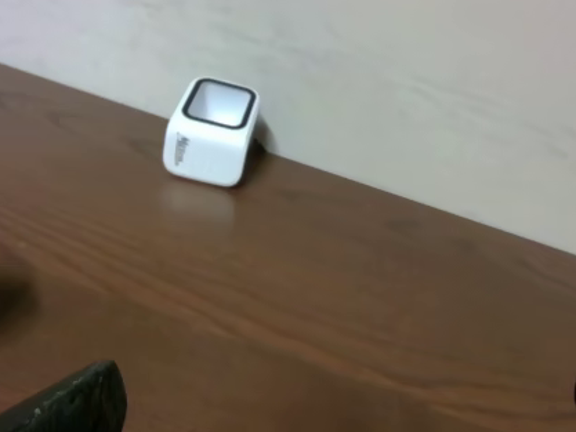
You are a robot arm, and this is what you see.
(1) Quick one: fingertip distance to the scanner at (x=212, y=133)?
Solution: 43.3cm
